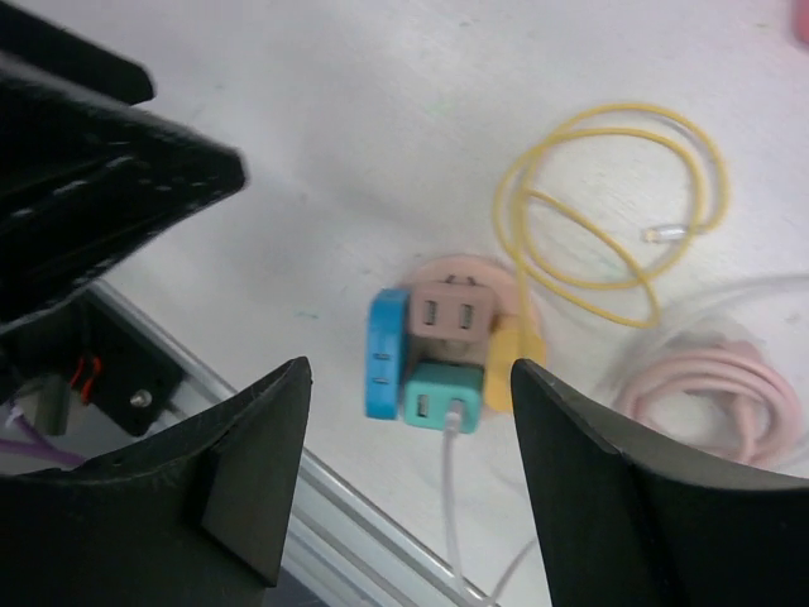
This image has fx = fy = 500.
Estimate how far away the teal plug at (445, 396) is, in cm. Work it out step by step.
Actual span: about 4.0 cm
Opposite edges: (404, 392), (481, 400)
Span in pixels = sqrt((481 - 404)^2 + (400 - 392)^2) = 77 px
Depth = focal length * actual span / span in pixels = 500 * 4.0 / 77 = 26.0 cm
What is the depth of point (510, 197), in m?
0.302
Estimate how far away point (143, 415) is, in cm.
37.4
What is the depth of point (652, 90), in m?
0.276
